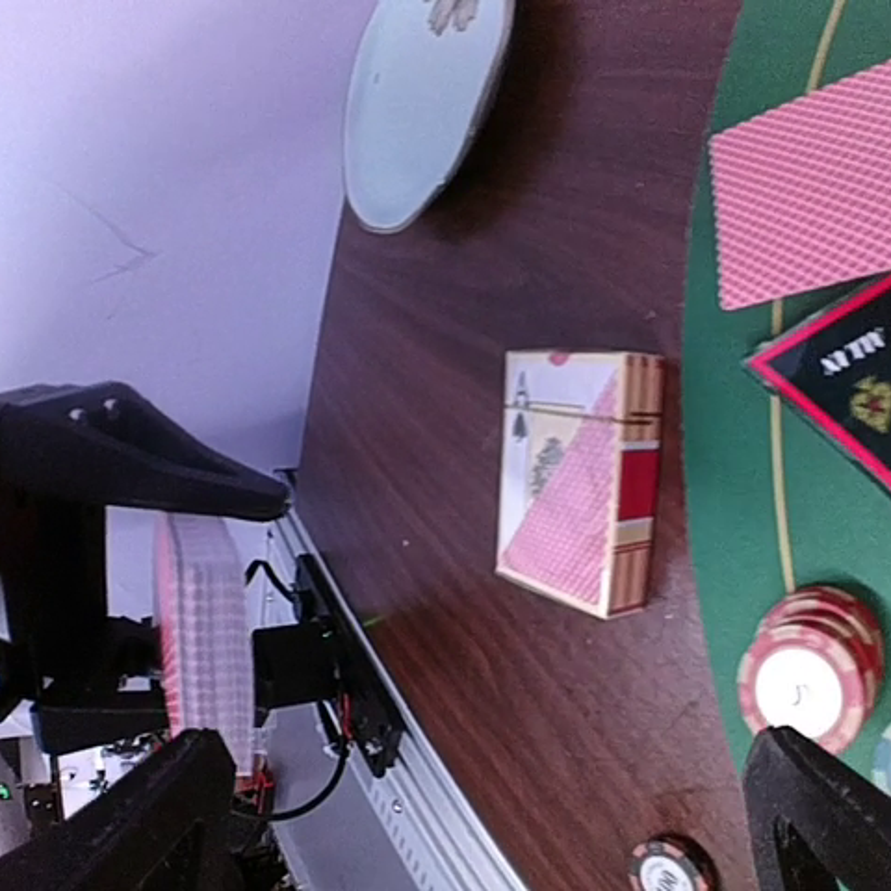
forward reach from the jaw tips to the black red-edged triangular marker @ (854, 366) - 73 mm
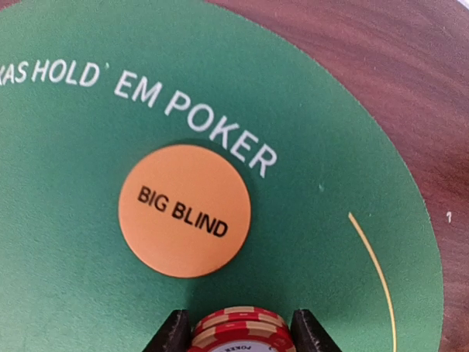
forward reach from the jaw tips to the orange BIG BLIND button @ (184, 205) - 20 mm
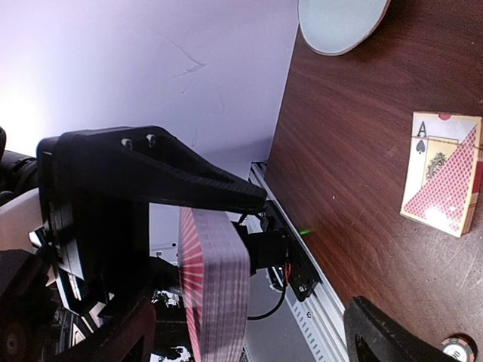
forward reach from the jaw tips to the card @ (445, 167) - 84 mm
